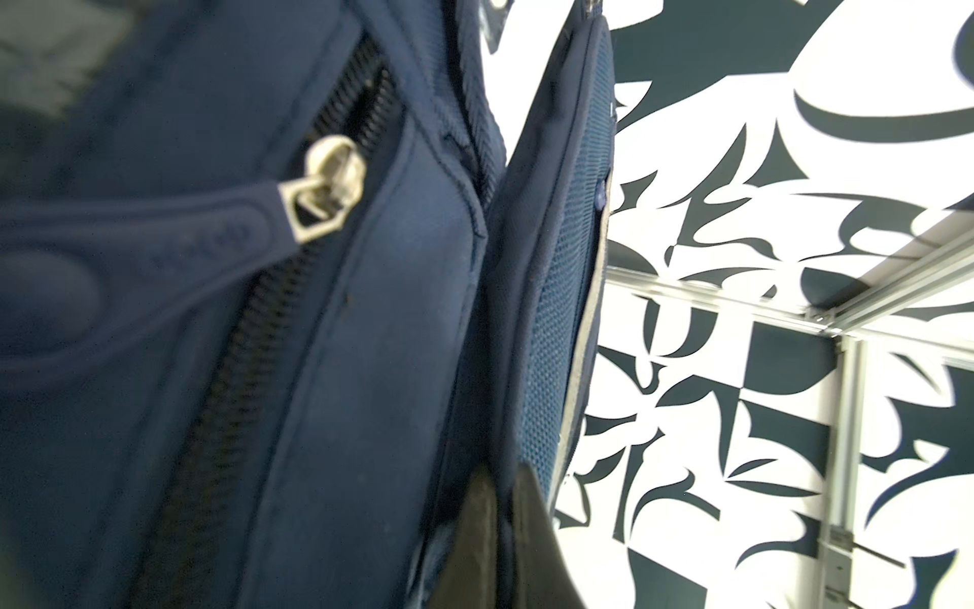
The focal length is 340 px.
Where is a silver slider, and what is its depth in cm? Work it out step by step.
Position in the image: (326, 185)
Edges: (291, 229), (358, 147)
Size in the image = √((358 − 291)² + (229 − 147)²) = 106 px
Real size ≈ 1.9 cm
Depth = focal length × real size / size in the image = 340 × 1.9 / 106 = 6.1 cm
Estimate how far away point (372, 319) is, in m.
0.068
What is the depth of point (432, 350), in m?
0.081
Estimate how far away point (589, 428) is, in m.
0.714
